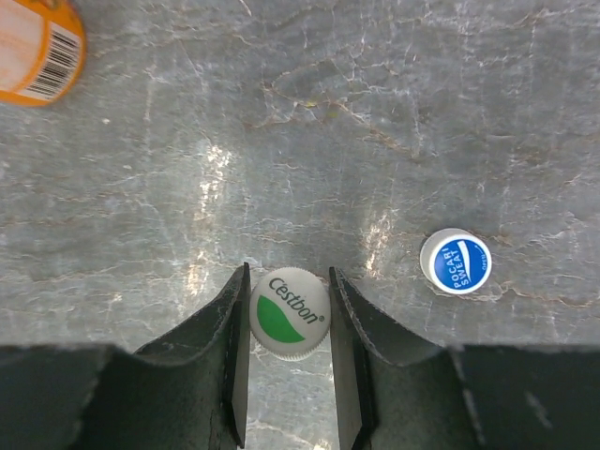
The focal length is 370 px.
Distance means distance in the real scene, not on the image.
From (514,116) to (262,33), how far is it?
0.128 metres

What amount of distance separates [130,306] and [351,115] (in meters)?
0.158

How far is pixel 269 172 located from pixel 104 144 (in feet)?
0.295

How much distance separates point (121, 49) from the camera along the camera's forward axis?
186 mm

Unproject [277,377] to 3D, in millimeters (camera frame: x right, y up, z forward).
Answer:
(-4, -30, 72)

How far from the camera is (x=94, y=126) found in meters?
0.193

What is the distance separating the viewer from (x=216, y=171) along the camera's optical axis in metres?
0.190

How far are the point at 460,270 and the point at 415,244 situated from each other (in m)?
0.025

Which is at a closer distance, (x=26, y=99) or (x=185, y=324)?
(x=185, y=324)

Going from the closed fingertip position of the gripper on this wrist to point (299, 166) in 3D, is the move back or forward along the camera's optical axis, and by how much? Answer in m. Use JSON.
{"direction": "forward", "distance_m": 0.037}

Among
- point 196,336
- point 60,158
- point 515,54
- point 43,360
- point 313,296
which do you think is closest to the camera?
point 43,360

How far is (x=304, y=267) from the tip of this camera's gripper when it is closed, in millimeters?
44

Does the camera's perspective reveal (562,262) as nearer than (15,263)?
Yes

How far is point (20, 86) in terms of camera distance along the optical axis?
16.4 cm

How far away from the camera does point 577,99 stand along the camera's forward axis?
0.560ft

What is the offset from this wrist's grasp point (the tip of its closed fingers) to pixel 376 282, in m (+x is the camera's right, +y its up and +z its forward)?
(0.043, -0.009, 0.042)

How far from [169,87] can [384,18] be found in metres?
0.112

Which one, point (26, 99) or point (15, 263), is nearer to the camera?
point (26, 99)

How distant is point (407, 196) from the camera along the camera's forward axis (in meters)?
0.183

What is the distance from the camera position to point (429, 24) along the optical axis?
0.172 m

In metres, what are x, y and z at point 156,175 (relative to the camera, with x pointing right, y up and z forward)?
(-0.075, 0.026, 0.193)

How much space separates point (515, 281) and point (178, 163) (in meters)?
0.183

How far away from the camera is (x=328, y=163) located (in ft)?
0.606

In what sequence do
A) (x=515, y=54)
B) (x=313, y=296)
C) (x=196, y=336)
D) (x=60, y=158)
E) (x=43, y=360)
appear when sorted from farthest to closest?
1. (x=60, y=158)
2. (x=515, y=54)
3. (x=313, y=296)
4. (x=196, y=336)
5. (x=43, y=360)

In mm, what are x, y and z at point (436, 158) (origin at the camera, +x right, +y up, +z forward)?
(68, 33, 180)

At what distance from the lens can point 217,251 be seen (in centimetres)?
19.6

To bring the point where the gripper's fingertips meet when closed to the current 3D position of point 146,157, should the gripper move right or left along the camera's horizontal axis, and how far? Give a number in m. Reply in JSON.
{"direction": "left", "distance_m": 0.078}
